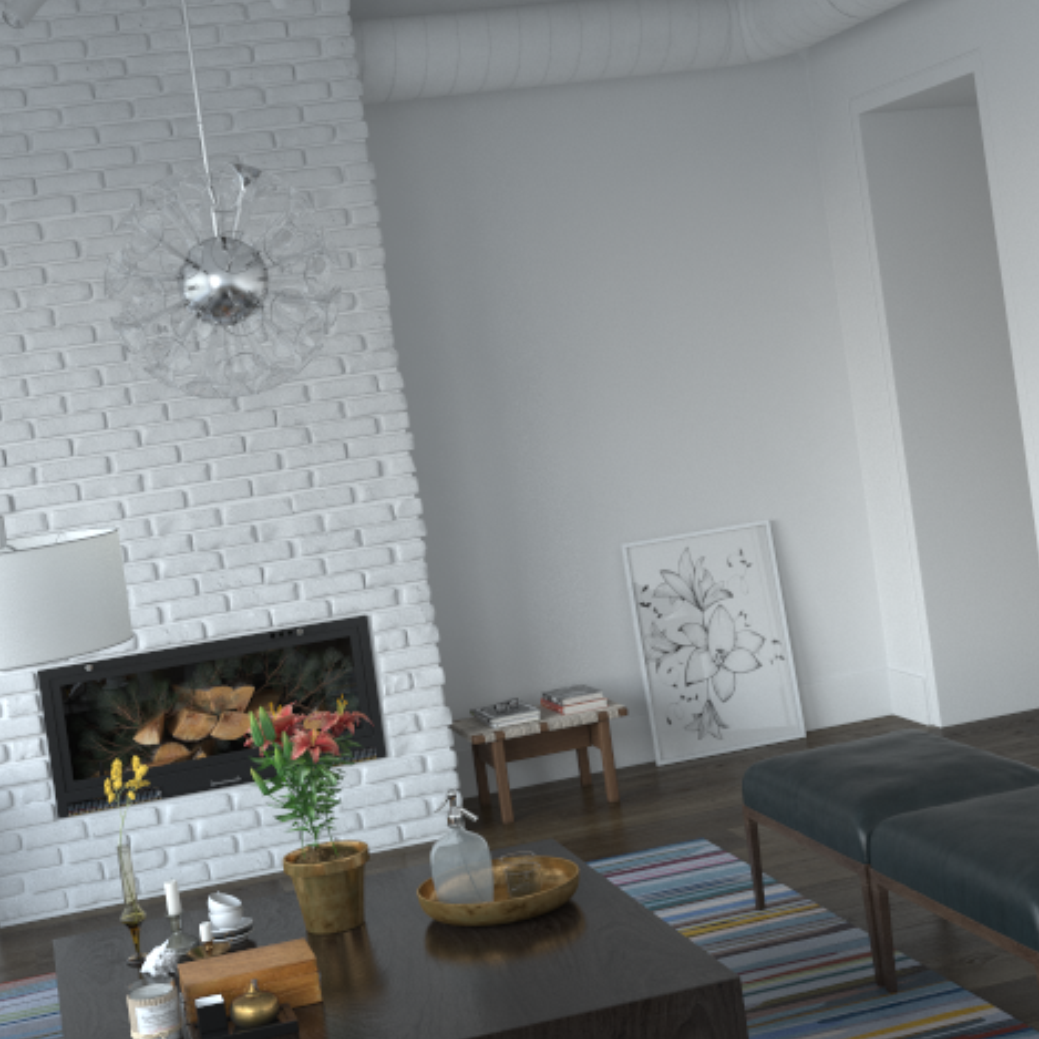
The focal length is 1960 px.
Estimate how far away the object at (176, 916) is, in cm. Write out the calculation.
Edge pixels: (173, 880), (181, 960)
Real size ~ 18.9 cm
Apparent size = sqrt((181 - 173)**2 + (960 - 880)**2) = 80 px
Distance from the camera = focal length * real size / apparent size = 1960 * 18.9 / 80 = 463.1 cm
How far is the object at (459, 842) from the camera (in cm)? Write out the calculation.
Edge pixels: (456, 789), (463, 905)
Real size ~ 27.2 cm
Apparent size = sqrt((463 - 456)**2 + (905 - 789)**2) = 116 px
Distance from the camera = focal length * real size / apparent size = 1960 * 27.2 / 116 = 459.6 cm
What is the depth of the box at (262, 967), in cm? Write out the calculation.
Edge pixels: (184, 997), (317, 969)
Real size ~ 28.7 cm
Apparent size = sqrt((317 - 184)**2 + (997 - 969)**2) = 136 px
Distance from the camera = focal length * real size / apparent size = 1960 * 28.7 / 136 = 413.6 cm
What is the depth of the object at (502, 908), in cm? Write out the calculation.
Edge pixels: (420, 906), (580, 877)
Real size ~ 38.1 cm
Apparent size = sqrt((580 - 420)**2 + (906 - 877)**2) = 163 px
Distance from the camera = focal length * real size / apparent size = 1960 * 38.1 / 163 = 458.1 cm
